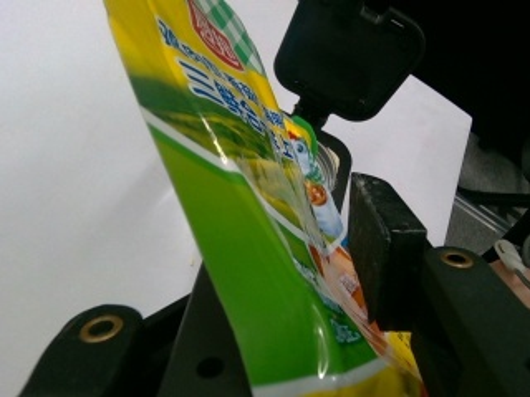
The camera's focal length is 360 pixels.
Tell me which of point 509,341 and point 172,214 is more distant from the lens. point 172,214
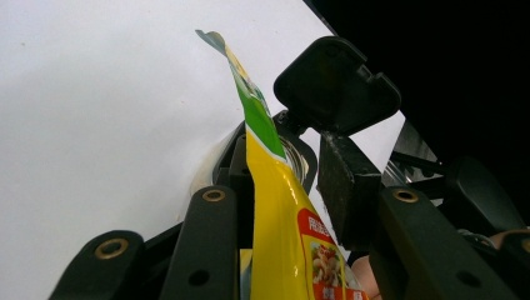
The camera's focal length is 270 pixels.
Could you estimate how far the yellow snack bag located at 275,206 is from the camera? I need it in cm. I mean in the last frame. about 8.0 centimetres
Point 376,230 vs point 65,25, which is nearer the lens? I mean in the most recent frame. point 376,230
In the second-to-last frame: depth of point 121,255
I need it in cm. about 24.4 centimetres
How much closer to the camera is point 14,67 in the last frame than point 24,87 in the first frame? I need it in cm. 6.9 centimetres
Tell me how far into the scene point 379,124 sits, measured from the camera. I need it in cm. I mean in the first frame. about 38.5 centimetres
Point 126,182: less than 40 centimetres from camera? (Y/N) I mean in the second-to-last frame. Y
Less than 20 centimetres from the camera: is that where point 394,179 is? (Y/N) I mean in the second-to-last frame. N
